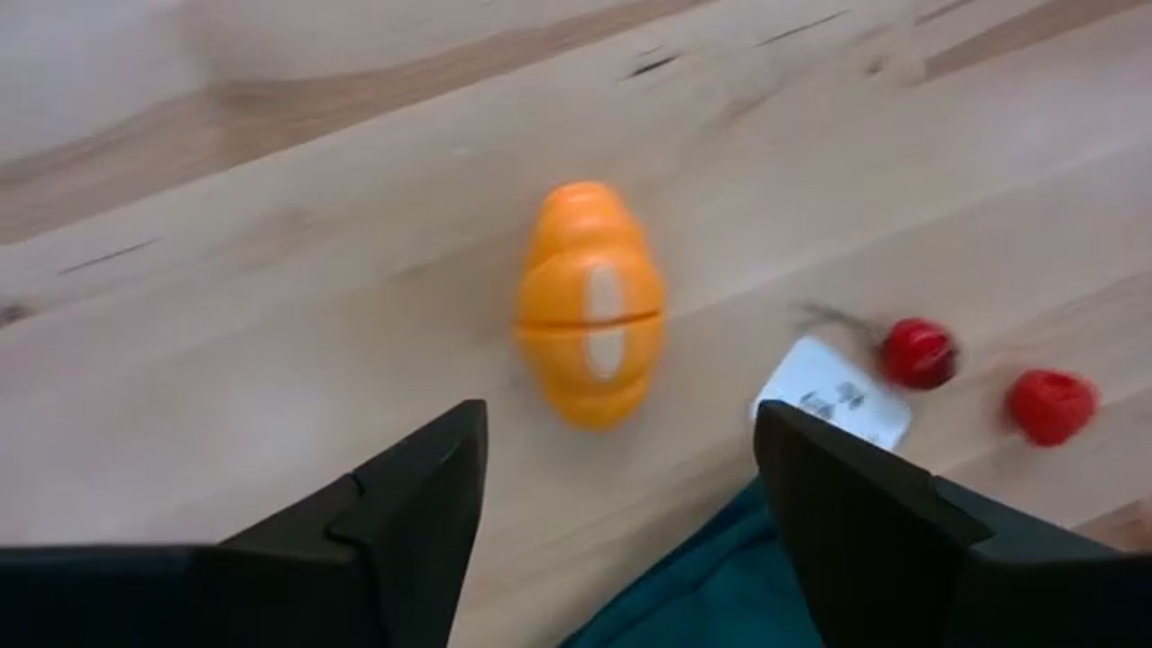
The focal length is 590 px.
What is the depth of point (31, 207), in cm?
16.1
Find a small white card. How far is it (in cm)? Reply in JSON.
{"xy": [818, 380], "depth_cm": 19.9}
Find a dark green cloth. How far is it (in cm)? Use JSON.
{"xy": [717, 596], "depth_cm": 19.1}
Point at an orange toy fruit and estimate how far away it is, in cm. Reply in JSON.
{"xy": [589, 326], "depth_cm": 15.6}
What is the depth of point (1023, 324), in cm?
20.8
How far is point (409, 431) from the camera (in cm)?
18.5
